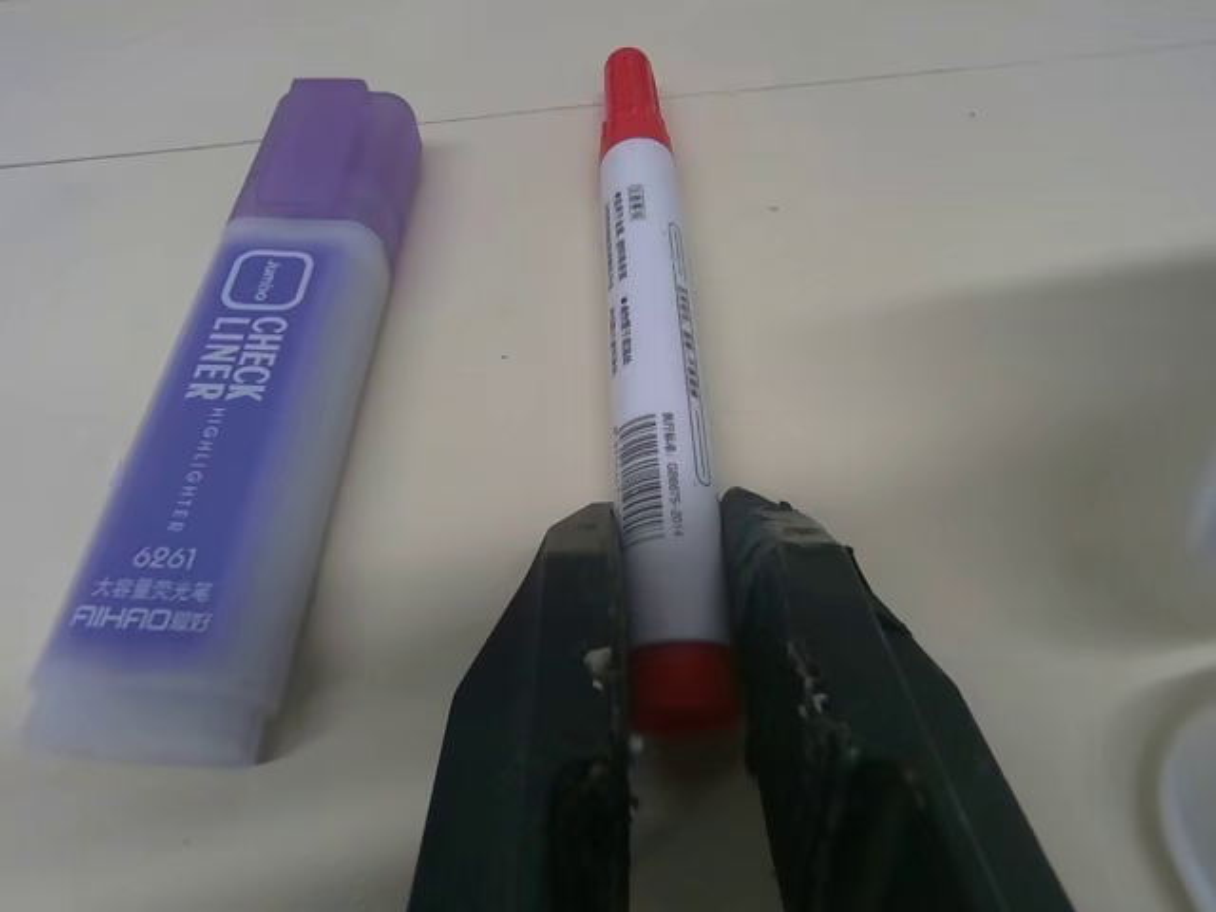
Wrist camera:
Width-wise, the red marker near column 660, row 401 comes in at 1.3 cm.
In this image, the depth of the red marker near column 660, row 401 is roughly 10.3 cm.
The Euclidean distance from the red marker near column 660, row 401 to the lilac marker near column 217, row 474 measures 5.7 cm.
